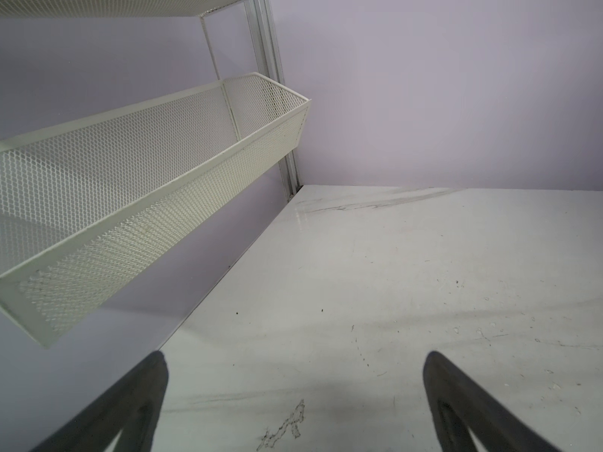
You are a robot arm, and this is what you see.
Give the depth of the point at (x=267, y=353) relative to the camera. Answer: 267mm.
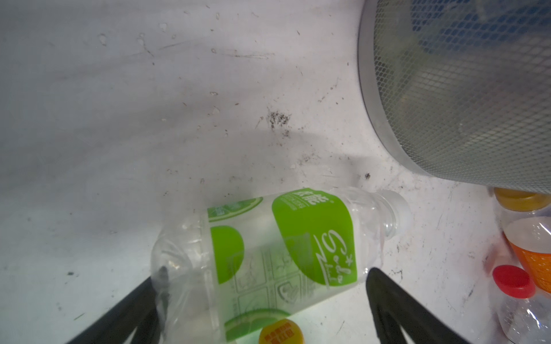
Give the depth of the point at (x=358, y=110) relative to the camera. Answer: 174mm.
